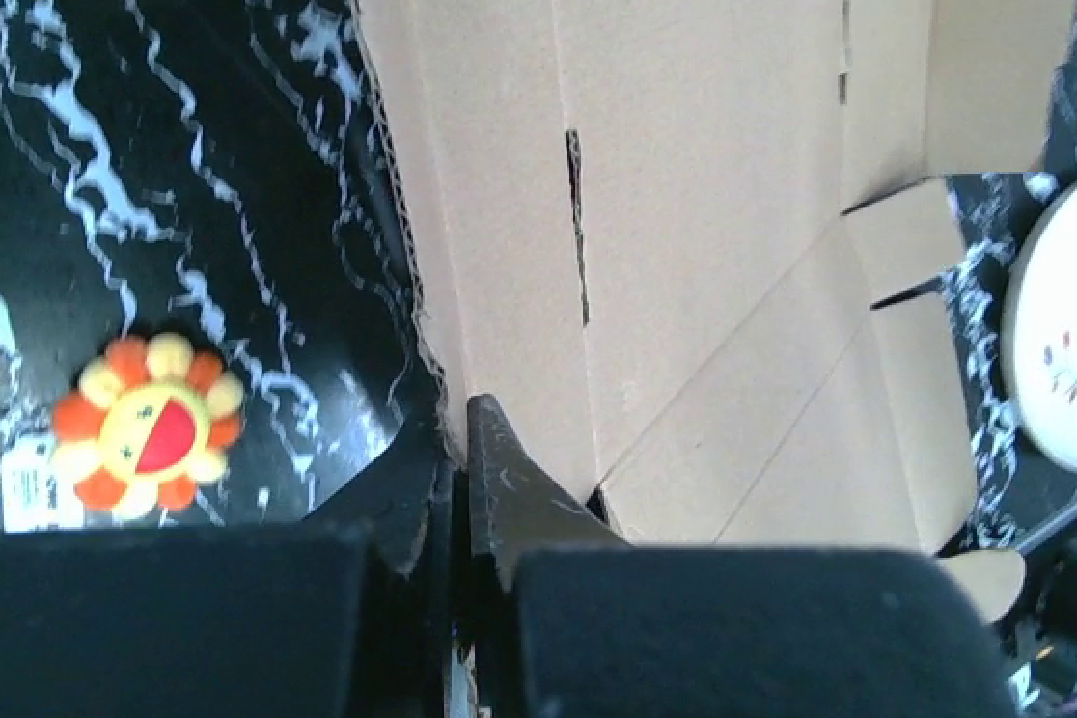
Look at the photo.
(1) Estimate the orange flower toy's real width, not how big it looks in the image. In metres, please. A rough figure will do.
Solution: 0.07 meters.
